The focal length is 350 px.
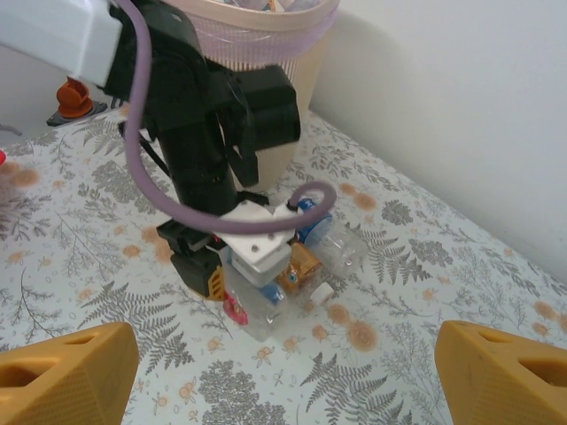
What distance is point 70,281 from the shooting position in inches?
17.98

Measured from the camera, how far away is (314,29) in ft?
1.376

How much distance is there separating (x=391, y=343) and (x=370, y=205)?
248 millimetres

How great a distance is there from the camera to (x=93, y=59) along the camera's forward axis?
213 millimetres

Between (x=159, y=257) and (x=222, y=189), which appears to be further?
(x=159, y=257)

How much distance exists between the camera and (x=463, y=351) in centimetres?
8.0

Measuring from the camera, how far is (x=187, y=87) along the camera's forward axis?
0.248 metres

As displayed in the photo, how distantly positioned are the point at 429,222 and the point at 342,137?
26.1 cm

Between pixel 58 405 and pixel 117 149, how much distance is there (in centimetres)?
64.8

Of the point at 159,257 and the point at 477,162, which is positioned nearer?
the point at 159,257

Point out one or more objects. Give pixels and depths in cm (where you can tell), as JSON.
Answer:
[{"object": "clear bottle", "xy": [341, 250]}, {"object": "brown-labelled bottle", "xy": [301, 270], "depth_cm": 45.3}]

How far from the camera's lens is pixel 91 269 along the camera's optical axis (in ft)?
1.549

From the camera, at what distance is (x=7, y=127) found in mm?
665

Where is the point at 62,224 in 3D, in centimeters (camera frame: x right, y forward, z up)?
(-32.9, 51.3, -1.9)

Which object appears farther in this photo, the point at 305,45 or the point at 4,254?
the point at 4,254

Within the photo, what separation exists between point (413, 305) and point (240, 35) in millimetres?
423

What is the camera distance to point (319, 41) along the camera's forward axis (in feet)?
1.485

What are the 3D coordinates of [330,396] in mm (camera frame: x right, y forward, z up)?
(53, 407, -216)
